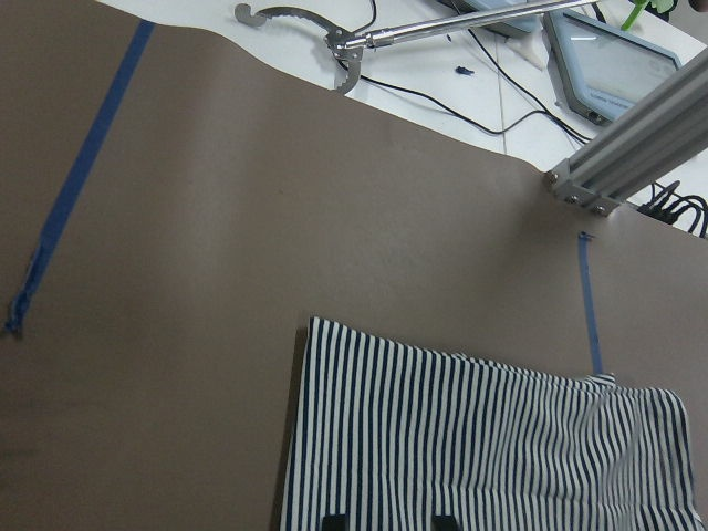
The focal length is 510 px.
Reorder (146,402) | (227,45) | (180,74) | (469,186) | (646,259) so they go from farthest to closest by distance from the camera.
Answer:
(646,259), (469,186), (227,45), (180,74), (146,402)

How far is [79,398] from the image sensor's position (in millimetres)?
257

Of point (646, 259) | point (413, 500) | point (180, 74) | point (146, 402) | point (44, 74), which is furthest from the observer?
point (646, 259)

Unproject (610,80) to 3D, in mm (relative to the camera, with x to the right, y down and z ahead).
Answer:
(394, -290, 791)

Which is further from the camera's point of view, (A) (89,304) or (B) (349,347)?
(B) (349,347)

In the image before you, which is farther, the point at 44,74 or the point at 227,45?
the point at 227,45

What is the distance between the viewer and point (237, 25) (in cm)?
56.2

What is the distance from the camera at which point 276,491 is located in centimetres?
27.6

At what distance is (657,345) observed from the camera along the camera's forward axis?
0.453 metres

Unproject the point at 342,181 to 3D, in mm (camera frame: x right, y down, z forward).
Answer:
(-9, -65, 387)

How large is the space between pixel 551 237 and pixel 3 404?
1.348 feet

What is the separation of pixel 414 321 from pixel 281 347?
0.099m

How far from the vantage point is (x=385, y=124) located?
432 mm

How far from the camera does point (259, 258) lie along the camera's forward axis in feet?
1.089

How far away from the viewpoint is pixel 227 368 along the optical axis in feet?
0.961

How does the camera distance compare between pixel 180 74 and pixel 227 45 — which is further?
pixel 227 45

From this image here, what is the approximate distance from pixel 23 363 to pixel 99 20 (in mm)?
248

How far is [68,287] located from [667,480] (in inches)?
17.18

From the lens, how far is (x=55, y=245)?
0.934ft

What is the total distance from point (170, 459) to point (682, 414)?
15.49 inches

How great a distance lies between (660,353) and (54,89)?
511 millimetres

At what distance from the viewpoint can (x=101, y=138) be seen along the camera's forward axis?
0.323m

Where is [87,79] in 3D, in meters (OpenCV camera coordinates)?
(-0.175, -0.125, 0.338)
